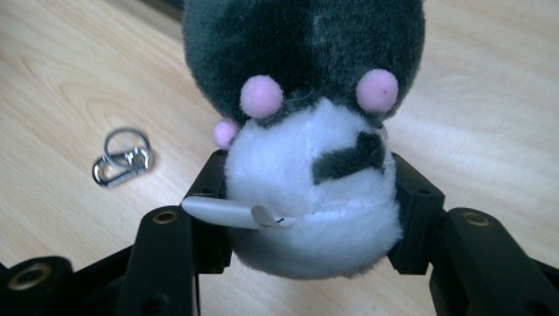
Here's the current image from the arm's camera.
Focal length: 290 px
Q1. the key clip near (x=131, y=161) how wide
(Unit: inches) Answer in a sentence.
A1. A gripper closing on the key clip near (x=131, y=161) needs an opening of about 1.9 in.

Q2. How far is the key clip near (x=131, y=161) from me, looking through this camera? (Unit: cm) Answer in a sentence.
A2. The camera is separated from the key clip near (x=131, y=161) by 21.1 cm.

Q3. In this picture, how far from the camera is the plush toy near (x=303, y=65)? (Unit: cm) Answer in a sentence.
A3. From where the picture was taken, the plush toy near (x=303, y=65) is about 6.4 cm away.

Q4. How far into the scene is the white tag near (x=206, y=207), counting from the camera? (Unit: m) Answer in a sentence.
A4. The white tag near (x=206, y=207) sits 0.068 m from the camera.

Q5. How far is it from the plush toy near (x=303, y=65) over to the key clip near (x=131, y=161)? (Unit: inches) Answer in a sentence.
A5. The Euclidean distance from the plush toy near (x=303, y=65) to the key clip near (x=131, y=161) measures 7.4 in.

